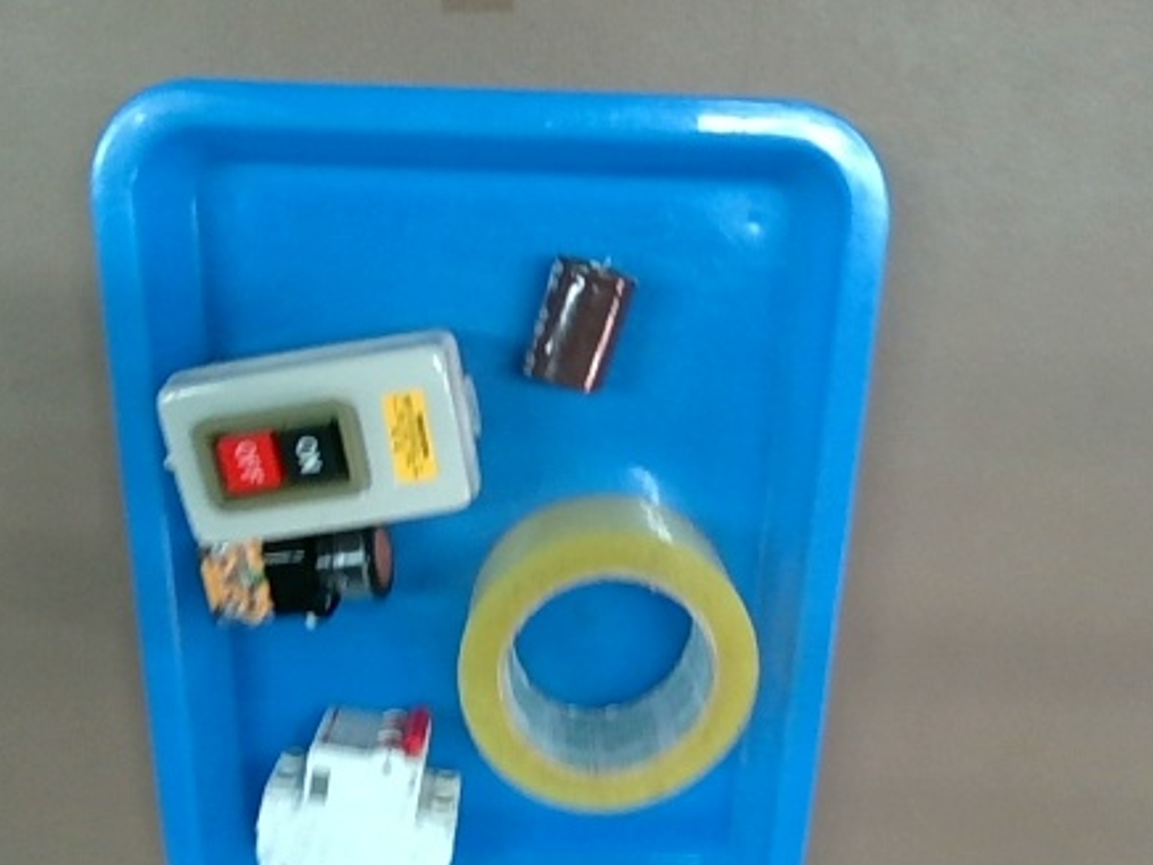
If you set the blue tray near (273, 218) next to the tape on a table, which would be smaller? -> tape
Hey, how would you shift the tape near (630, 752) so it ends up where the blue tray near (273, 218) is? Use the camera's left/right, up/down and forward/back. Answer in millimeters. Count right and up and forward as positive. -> (-130, 195, -37)
